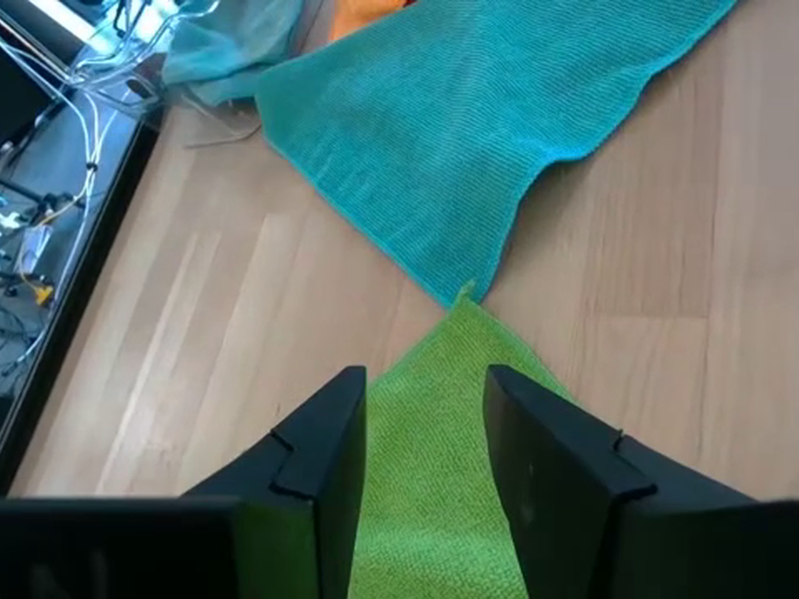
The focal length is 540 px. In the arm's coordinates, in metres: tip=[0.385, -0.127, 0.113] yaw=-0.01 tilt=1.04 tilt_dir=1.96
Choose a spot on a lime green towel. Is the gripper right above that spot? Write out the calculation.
Lime green towel: at (426, 483)
Going straight down, the gripper lands at: (585, 505)
Error right in the picture ≈ -0.064 m
Error up in the picture ≈ 0.017 m
Picture right, in the arm's axes = (cos(yaw), sin(yaw)) = (cos(-0.01), sin(-0.01)) = (1.000, -0.010)
Picture up, in the arm's axes = (-sin(yaw), cos(yaw)) = (0.010, 1.000)
Move = error right × picture right + error up × picture up = -0.064 × (1.000, -0.010) + 0.017 × (0.010, 1.000) = (-0.064, 0.018) m
New position = tip + move = (0.385, -0.127) + (-0.064, 0.018) = (0.321, -0.109) m
Distance to move = √((-0.064)² + 0.018²) = 0.066 m
Lined up (within 0.02 m)? 0.066 ≥ 0.02, so no
